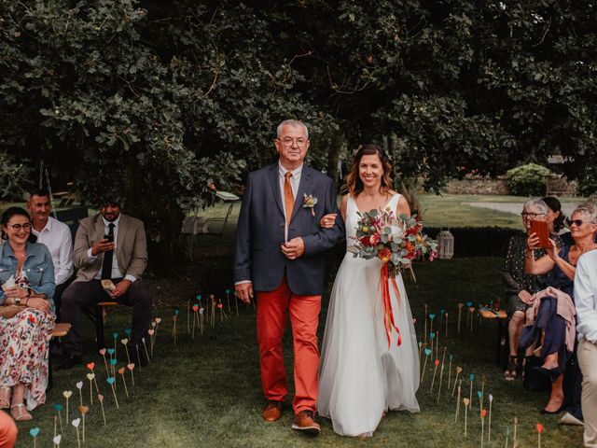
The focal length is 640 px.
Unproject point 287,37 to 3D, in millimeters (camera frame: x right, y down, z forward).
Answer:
(-113, -1964, 6762)

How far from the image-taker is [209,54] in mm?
5660

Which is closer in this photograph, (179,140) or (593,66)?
(179,140)

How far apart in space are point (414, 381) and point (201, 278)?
196 inches

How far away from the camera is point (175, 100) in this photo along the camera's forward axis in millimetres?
5293

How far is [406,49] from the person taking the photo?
19.6ft

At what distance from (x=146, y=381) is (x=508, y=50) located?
182 inches

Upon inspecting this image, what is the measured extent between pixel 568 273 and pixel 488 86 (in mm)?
1906

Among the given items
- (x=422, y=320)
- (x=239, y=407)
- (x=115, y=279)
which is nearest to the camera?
(x=239, y=407)

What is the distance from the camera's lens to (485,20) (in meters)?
6.17

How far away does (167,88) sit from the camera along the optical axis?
5273 mm

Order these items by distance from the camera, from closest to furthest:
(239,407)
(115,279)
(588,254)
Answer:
(588,254) < (239,407) < (115,279)

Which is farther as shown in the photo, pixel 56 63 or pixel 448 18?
pixel 448 18

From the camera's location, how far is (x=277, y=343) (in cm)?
493

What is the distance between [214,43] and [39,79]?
64.9 inches

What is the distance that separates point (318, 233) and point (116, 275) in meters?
2.86

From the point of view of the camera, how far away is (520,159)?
8.36 meters

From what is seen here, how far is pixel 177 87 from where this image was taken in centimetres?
530

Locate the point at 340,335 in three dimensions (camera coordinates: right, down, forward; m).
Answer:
(0.32, 0.84, 4.84)

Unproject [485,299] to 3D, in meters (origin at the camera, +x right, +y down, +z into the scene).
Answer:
(2.91, 1.17, 9.97)

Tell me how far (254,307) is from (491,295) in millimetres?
3897

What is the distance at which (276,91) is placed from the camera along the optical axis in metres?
6.02
